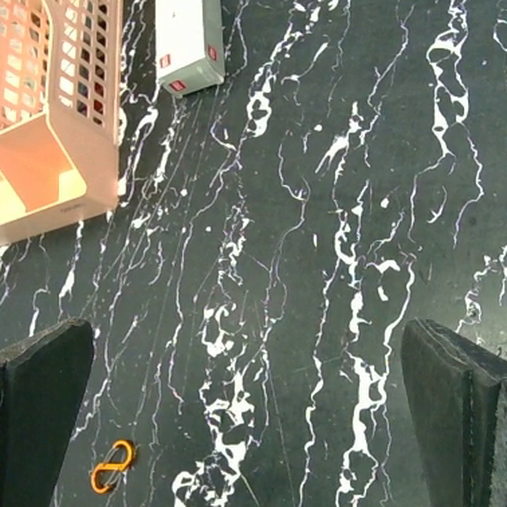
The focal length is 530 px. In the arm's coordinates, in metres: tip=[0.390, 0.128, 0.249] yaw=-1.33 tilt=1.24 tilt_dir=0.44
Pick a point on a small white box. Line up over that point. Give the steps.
Small white box: pixel (188, 22)
Spot straight below the gripper: (427, 386)
Offset right in the image ~ -0.175 m
Offset up in the image ~ 0.329 m
Image right, in the arm's axes = (cos(yaw), sin(yaw)) = (cos(-1.33), sin(-1.33)) = (0.238, -0.971)
Image up, in the arm's axes = (-sin(yaw), cos(yaw)) = (0.971, 0.238)
Move = offset right * image right + offset up * image up = -0.175 * (0.238, -0.971) + 0.329 * (0.971, 0.238) = (0.278, 0.248) m
Goal = tip + move = (0.390, 0.128) + (0.278, 0.248) = (0.668, 0.376) m
Length of the move = sqrt(0.278**2 + 0.248**2) = 0.373 m
Lined up already (within 0.02 m)? 0.373 >= 0.02, so no
